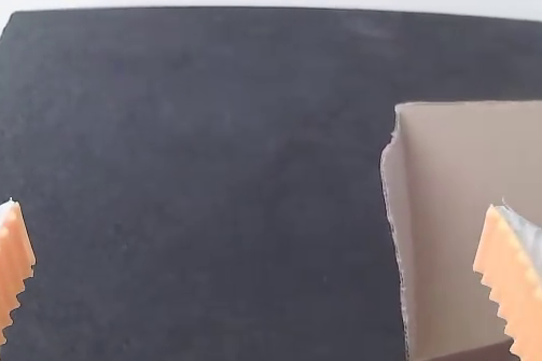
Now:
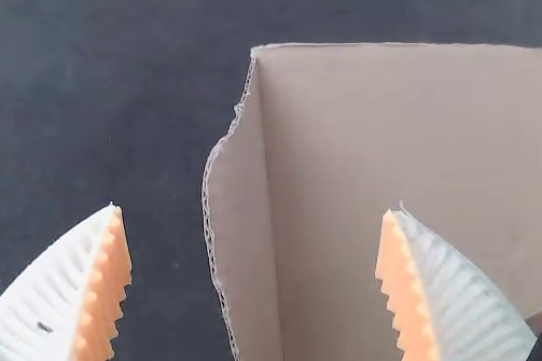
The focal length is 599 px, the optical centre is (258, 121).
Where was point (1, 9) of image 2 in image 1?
[156, 66]
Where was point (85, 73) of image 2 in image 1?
[241, 127]
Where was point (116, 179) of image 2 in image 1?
[274, 215]
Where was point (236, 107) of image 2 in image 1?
[372, 157]
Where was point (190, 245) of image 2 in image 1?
[336, 268]
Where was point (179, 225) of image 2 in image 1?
[327, 253]
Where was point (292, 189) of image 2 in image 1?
[431, 209]
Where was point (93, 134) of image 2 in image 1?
[251, 178]
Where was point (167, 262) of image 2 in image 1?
[317, 282]
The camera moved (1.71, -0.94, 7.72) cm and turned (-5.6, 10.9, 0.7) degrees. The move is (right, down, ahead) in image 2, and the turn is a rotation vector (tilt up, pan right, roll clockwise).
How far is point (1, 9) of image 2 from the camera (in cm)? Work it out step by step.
Match in image 1: (156, 66)
Lens distortion: too large to triangulate
Depth ~ 49.3 cm
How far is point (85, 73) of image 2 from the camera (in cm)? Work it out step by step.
Match in image 1: (241, 127)
Lens distortion: too large to triangulate
Depth ~ 44.3 cm
